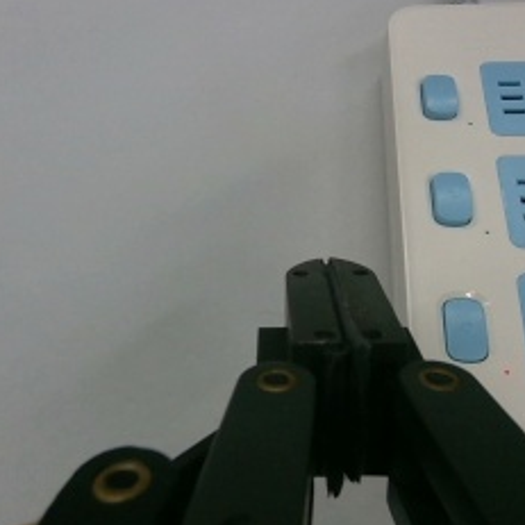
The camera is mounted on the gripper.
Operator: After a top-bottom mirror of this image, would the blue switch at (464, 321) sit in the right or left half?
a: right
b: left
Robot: a: right
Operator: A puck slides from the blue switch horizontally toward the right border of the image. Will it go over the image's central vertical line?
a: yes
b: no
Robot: b: no
